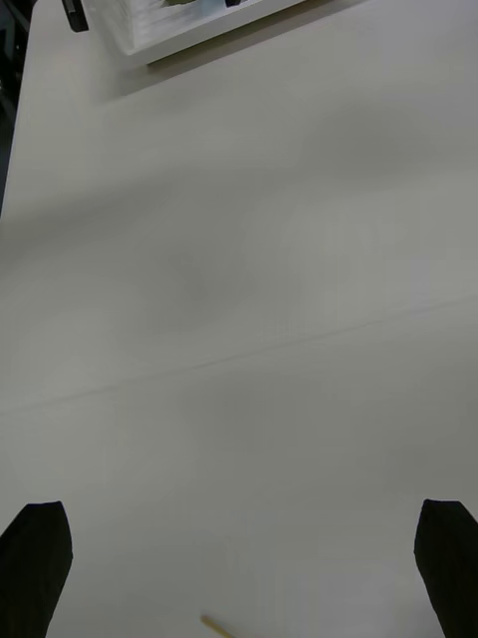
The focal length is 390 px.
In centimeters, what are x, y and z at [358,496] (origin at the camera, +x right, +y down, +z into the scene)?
(9.2, 13.0, 28.6)

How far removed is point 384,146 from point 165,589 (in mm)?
459

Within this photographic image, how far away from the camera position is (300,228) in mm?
397

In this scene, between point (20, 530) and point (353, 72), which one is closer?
point (20, 530)

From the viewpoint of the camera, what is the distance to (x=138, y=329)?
0.398m

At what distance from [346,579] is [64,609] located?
221 millimetres

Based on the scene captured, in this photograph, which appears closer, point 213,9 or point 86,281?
point 86,281

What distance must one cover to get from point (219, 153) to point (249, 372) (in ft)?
0.922

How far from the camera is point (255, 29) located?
0.562 m

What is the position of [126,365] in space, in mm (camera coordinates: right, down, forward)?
(-105, 44, 385)

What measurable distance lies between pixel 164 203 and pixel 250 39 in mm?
299

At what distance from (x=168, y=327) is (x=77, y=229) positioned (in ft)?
0.658

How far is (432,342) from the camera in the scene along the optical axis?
31.7cm

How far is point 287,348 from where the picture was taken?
0.348 m

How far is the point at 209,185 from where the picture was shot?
0.456m

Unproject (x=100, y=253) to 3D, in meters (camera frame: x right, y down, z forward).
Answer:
(-0.156, -0.078, 0.456)

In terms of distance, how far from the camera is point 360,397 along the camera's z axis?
314mm

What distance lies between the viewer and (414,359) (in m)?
0.316

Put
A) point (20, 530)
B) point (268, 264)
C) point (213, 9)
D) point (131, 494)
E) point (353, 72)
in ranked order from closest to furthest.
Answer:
point (20, 530)
point (131, 494)
point (268, 264)
point (353, 72)
point (213, 9)

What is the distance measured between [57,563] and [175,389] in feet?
0.863

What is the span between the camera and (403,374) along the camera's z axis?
31.3cm

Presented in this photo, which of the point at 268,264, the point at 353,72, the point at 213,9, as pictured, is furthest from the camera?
the point at 213,9

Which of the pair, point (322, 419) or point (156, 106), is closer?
point (322, 419)
